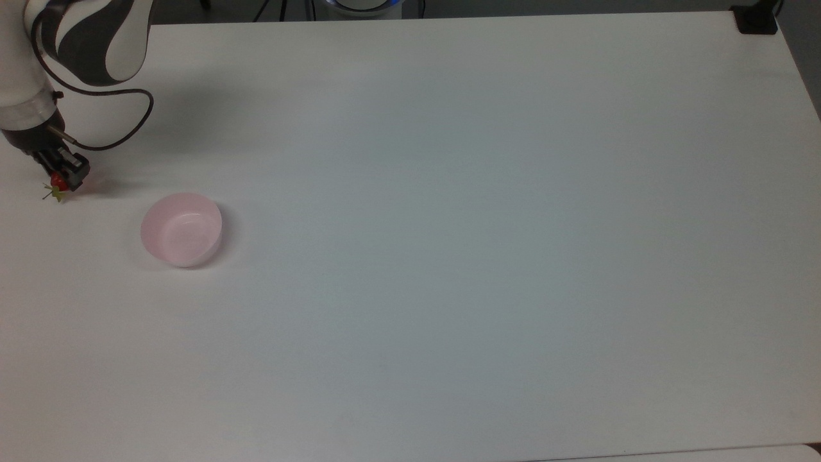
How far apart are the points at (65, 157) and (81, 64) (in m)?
0.205
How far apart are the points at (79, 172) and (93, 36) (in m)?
0.254
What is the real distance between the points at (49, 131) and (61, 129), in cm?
2.4
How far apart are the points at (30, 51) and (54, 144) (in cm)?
15.2
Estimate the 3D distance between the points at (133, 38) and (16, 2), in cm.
12.3
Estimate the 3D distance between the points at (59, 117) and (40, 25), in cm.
15.9
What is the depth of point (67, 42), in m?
0.650
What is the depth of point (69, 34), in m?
0.647
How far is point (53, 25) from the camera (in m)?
0.650
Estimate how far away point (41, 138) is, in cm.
76.2
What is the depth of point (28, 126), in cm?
72.5
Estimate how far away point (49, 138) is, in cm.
77.1
